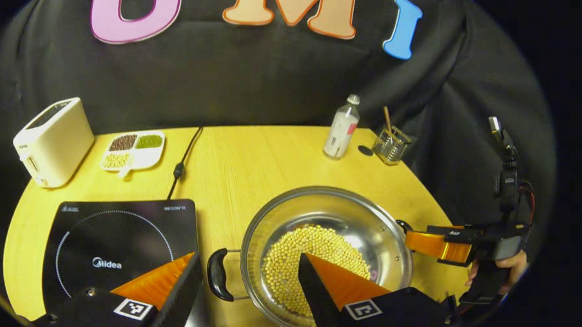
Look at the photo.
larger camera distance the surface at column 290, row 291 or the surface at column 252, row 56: the surface at column 252, row 56
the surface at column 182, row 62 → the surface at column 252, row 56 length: 17 centimeters
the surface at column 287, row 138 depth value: 57 centimeters
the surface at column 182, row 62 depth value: 38 centimeters
